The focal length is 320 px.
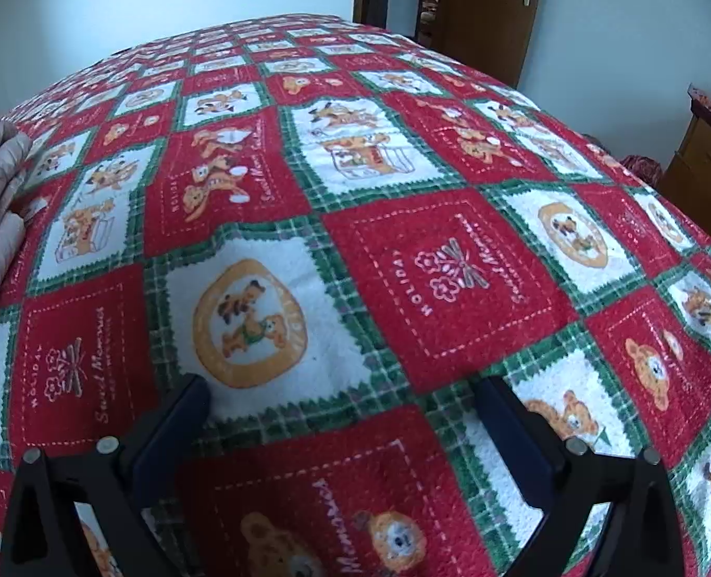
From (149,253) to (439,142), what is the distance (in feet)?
0.652

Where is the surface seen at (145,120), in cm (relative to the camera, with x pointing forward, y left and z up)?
(23.4, 20.8, 16.9)

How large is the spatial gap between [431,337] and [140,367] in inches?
4.52

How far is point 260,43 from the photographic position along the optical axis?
0.431 m

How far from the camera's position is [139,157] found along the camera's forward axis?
0.191 m

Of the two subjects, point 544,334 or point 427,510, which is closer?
point 427,510

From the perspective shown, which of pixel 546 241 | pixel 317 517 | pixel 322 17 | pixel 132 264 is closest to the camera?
pixel 317 517

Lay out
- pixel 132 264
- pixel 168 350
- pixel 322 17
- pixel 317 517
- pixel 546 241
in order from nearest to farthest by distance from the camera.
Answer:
pixel 317 517
pixel 168 350
pixel 132 264
pixel 546 241
pixel 322 17

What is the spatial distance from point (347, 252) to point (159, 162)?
0.537 ft

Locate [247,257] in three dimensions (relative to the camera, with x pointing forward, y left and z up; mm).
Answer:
(135, 48, 14)

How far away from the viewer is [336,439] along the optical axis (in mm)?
95

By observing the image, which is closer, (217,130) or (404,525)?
(404,525)

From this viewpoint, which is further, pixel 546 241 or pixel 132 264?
pixel 546 241

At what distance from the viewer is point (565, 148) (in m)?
0.242

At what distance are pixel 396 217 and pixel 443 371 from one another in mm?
80

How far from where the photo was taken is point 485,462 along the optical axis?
0.304 feet

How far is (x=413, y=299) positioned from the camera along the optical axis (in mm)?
128

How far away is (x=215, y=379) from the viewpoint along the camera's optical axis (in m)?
0.103

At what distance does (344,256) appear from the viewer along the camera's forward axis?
0.453 ft

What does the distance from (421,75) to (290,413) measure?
382 mm

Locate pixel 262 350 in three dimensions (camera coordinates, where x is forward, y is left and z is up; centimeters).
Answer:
(11.1, 3.4, -2.3)

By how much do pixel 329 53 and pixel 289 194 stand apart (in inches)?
13.88

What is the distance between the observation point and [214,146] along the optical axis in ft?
0.637
